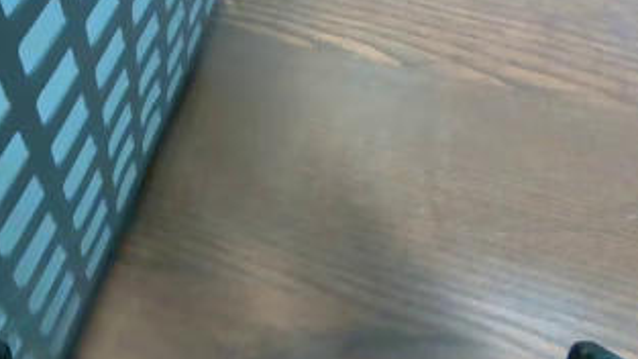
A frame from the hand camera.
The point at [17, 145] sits 19.1 centimeters from the camera.
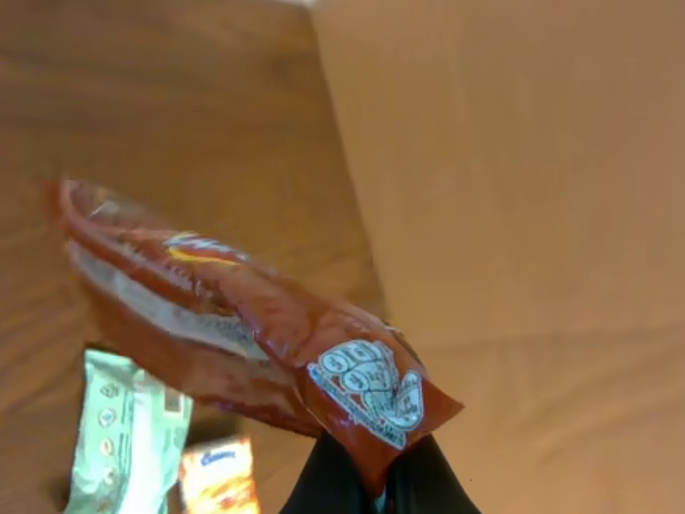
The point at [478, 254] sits 48.4 centimeters from the camera.
